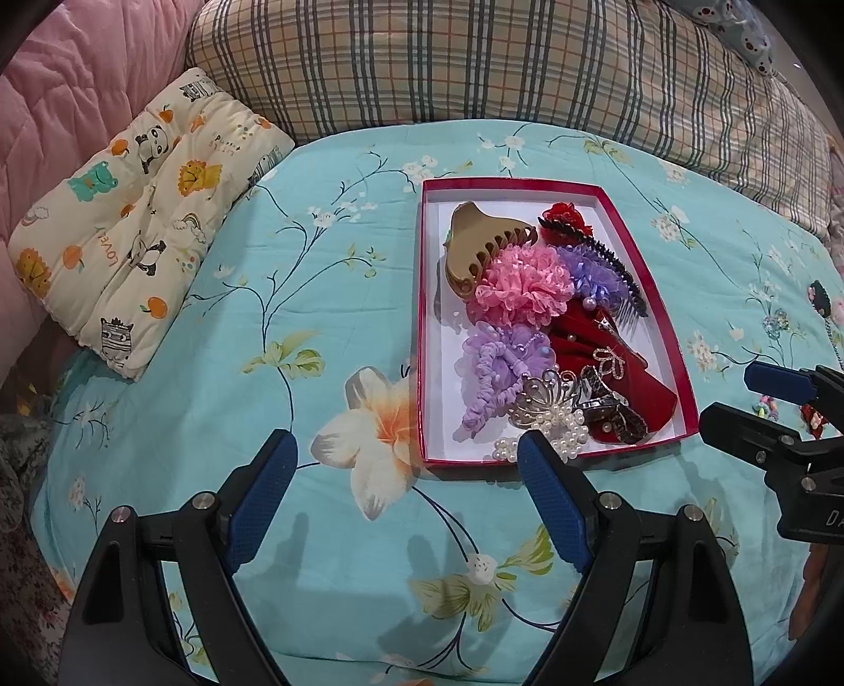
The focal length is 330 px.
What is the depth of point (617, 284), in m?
0.218
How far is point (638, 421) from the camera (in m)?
0.177
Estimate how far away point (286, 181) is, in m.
0.371
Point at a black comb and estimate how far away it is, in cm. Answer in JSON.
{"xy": [609, 257], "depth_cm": 23.9}
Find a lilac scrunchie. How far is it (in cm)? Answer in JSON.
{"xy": [491, 364], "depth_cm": 20.3}
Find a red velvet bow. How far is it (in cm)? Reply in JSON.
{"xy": [628, 368], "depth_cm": 19.7}
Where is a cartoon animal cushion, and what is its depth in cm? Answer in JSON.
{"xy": [137, 232], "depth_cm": 26.6}
